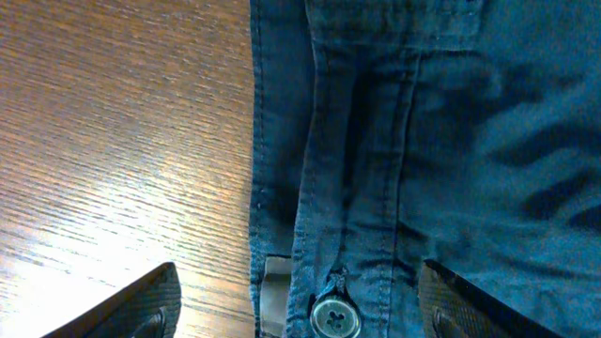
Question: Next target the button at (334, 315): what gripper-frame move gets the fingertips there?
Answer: right: 0.014 metres, down: 0.034 metres and forward: 0.013 metres

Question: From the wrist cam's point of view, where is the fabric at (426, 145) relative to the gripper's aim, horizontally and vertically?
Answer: right: 0.043 metres and up: 0.034 metres

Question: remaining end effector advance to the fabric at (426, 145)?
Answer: approximately 0.026 metres

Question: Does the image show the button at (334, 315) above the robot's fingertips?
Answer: no

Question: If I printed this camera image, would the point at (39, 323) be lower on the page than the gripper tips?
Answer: yes

